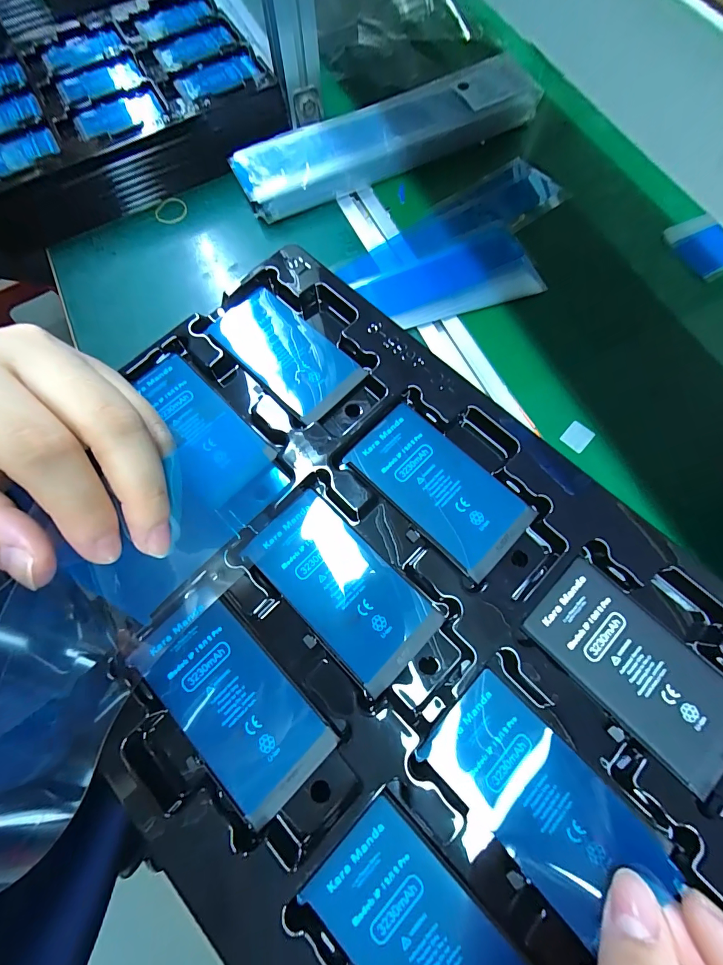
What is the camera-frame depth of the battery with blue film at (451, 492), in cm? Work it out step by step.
Edge pixels: (375, 427), (509, 550)
True size across the line of sight ≈ 8.6 cm
Size in pixels = √((509 - 375)² + (550 - 427)²) = 182 px
Focal length ≈ 380 px
Distance from the camera = focal length · true size / size in pixels = 380 · 8.6 / 182 = 18.0 cm
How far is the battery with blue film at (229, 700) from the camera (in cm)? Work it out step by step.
Edge pixels: (175, 643), (298, 790)
True size across the line of sight ≈ 7.8 cm
Size in pixels = √((298 - 175)² + (790 - 643)²) = 192 px
Distance from the camera = focal length · true size / size in pixels = 380 · 7.8 / 192 = 15.4 cm
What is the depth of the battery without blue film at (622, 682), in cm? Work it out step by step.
Edge pixels: (541, 600), (722, 777)
True size across the line of sight ≈ 10.3 cm
Size in pixels = √((722 - 541)² + (777 - 600)²) = 253 px
Distance from the camera = focal length · true size / size in pixels = 380 · 10.3 / 253 = 15.5 cm
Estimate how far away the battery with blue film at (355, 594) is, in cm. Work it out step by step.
Edge pixels: (272, 521), (411, 660)
True size across the line of sight ≈ 8.7 cm
Size in pixels = √((411 - 272)² + (660 - 521)²) = 197 px
Distance from the camera = focal length · true size / size in pixels = 380 · 8.7 / 197 = 16.8 cm
